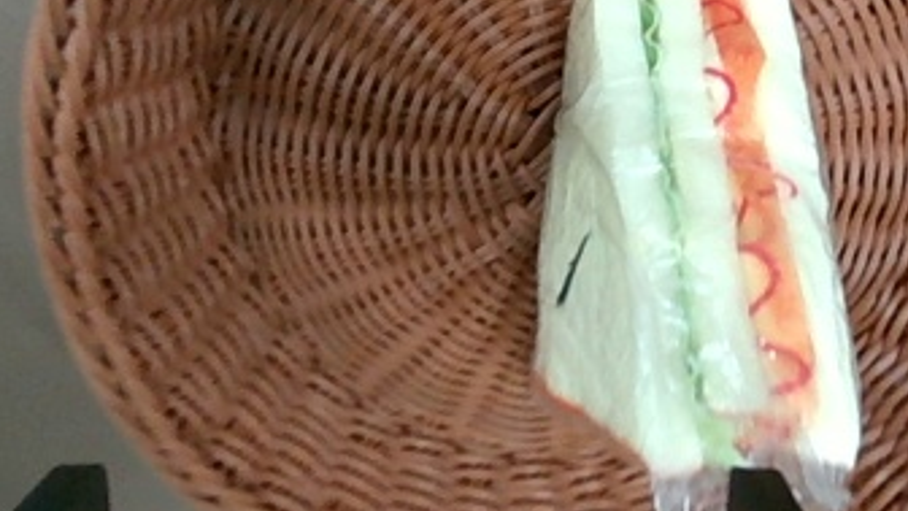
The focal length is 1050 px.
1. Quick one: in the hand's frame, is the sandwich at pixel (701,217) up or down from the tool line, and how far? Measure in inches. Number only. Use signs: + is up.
1.0
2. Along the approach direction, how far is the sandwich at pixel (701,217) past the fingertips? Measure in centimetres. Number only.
7.0
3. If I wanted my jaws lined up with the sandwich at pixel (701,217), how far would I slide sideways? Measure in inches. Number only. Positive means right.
2.2
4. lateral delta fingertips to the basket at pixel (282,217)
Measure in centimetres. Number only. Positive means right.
-5.4
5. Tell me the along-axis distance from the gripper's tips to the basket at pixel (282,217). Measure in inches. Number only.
6.2
